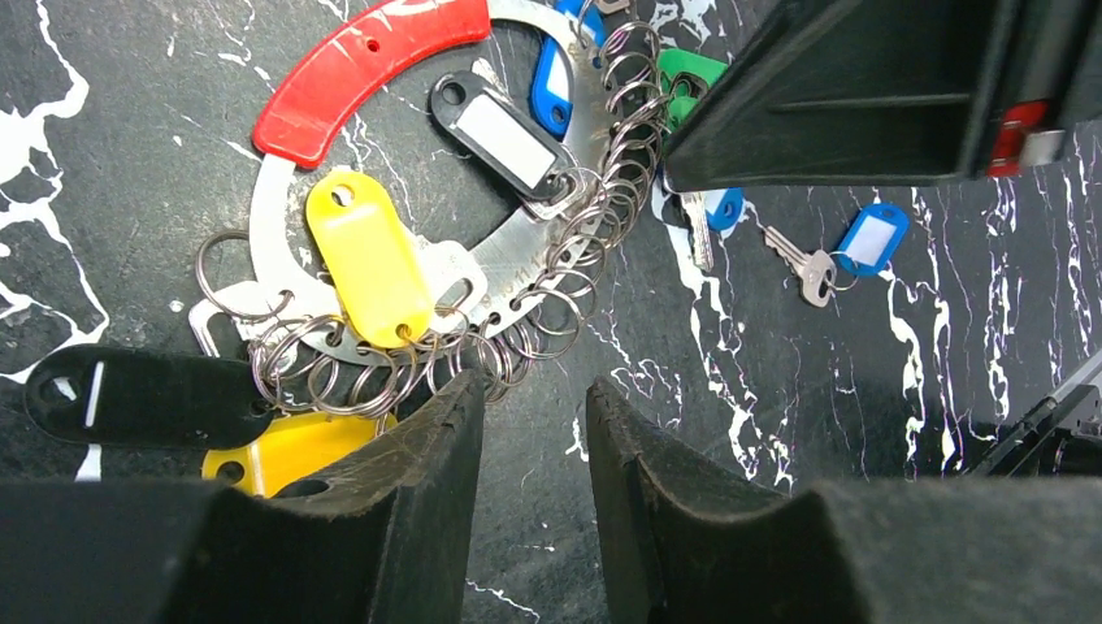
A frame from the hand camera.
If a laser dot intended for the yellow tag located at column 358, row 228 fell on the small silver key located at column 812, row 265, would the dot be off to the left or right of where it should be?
right
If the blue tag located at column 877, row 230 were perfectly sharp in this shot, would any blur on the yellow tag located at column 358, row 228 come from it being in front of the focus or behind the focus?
in front of the focus
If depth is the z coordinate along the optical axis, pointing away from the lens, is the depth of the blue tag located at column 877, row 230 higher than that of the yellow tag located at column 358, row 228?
yes
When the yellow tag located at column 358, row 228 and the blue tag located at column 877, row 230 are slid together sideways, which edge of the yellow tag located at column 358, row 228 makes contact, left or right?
right
